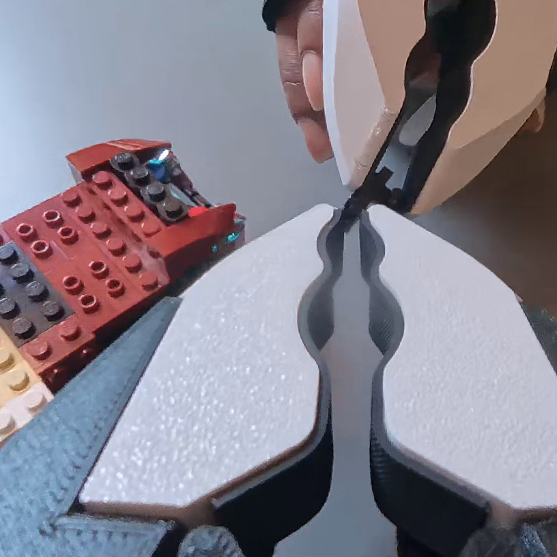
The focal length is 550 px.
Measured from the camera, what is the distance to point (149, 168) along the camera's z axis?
183 millimetres

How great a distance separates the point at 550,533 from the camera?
0.06 metres

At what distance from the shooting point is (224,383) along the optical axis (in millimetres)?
82

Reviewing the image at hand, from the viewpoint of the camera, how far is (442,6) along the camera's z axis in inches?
7.06

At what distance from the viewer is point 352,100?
13.3cm

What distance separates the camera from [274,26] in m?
0.18

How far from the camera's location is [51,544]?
0.07 meters

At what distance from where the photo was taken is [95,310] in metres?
0.16
